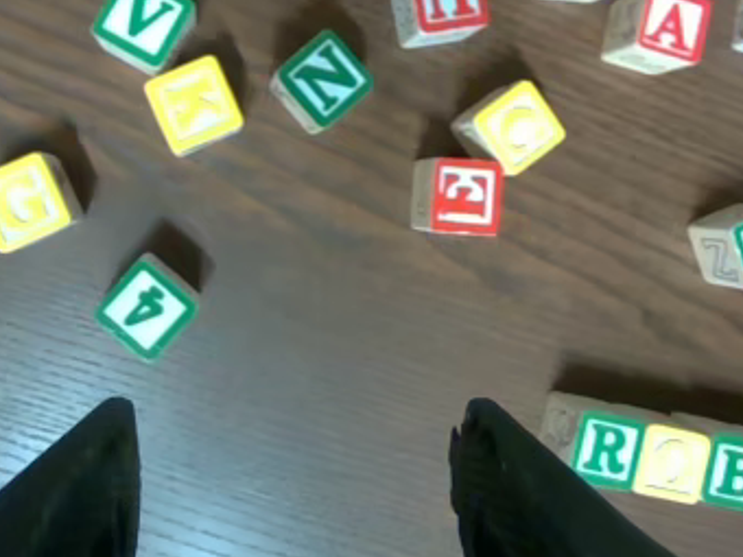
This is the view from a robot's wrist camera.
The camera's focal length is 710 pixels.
Prompt: After a horizontal flip of the image, would the pale yellow-faced cube at x=508, y=129 sit on the right side of the yellow cube at x=191, y=92?
[A] yes
[B] no
Response: [B]

Prompt: If the pale yellow-faced cube at x=508, y=129 shifted slightly right in the frame, would the horizontal distance between the pale yellow-faced cube at x=508, y=129 and the yellow cube at x=191, y=92 shrink?
[A] no
[B] yes
Response: [A]

